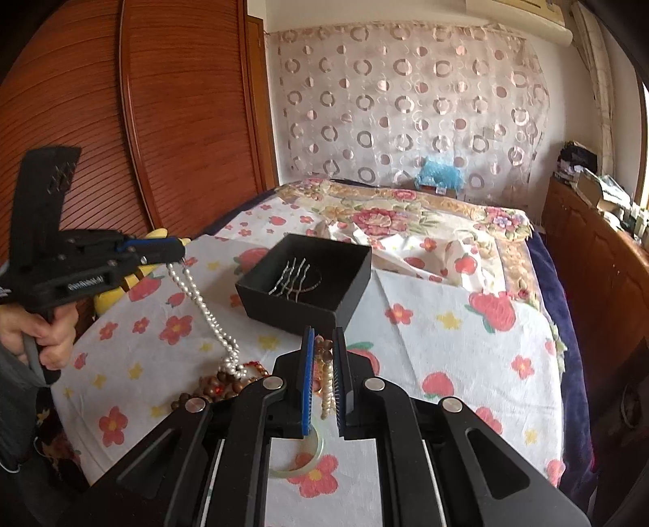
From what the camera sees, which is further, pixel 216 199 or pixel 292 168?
pixel 292 168

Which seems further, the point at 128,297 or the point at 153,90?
the point at 153,90

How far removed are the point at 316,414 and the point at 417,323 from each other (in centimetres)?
15.9

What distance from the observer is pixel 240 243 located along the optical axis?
0.47m

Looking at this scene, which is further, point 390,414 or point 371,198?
point 371,198

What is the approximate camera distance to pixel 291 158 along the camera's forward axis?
7.214 ft

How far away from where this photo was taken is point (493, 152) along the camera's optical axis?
140.8cm

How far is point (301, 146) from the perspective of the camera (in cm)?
208.7

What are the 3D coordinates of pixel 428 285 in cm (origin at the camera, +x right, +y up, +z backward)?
(14.8, -1.8, -33.1)

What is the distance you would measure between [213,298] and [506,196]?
211.0cm

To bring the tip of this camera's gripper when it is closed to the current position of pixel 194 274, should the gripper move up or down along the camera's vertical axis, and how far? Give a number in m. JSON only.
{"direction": "up", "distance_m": 0.034}

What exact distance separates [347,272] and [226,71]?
1.23 metres

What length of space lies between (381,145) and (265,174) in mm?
1021

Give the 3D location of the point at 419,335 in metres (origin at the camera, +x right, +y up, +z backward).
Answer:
(0.110, -0.072, -0.267)

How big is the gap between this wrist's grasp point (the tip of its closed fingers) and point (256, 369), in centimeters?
15.3

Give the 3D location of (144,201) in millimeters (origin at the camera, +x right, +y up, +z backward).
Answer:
(-682, 272, -744)

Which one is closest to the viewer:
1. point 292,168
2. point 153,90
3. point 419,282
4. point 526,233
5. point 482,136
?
point 419,282

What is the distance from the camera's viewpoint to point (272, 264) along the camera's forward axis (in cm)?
33.4

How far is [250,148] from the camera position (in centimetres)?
121.8

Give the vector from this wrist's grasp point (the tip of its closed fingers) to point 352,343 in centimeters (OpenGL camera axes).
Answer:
(3.1, -4.2, -13.9)

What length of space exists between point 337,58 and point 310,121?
64.3 cm

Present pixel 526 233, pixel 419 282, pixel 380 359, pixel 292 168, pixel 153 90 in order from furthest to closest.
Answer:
pixel 292 168, pixel 526 233, pixel 153 90, pixel 419 282, pixel 380 359

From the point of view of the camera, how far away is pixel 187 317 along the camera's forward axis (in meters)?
0.31

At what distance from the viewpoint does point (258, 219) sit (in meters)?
1.04

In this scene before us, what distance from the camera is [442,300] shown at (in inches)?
12.04

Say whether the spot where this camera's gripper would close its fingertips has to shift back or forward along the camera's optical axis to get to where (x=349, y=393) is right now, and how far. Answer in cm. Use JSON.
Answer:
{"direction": "back", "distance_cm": 5.5}

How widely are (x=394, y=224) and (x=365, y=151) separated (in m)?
1.16
